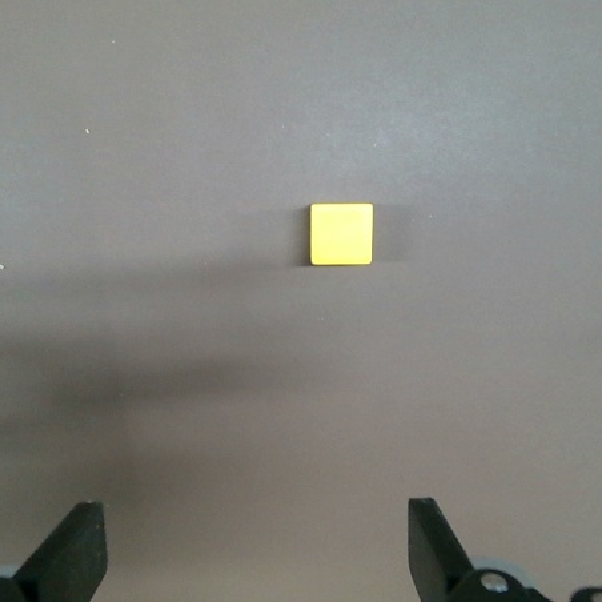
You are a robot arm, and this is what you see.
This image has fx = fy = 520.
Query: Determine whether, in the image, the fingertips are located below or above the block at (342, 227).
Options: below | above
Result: below
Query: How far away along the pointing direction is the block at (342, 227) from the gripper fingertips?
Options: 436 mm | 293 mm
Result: 293 mm
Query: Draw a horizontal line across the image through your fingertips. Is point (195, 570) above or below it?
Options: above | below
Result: below
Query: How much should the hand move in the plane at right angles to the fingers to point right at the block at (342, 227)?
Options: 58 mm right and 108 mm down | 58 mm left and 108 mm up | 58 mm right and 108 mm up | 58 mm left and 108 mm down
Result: 58 mm right and 108 mm up
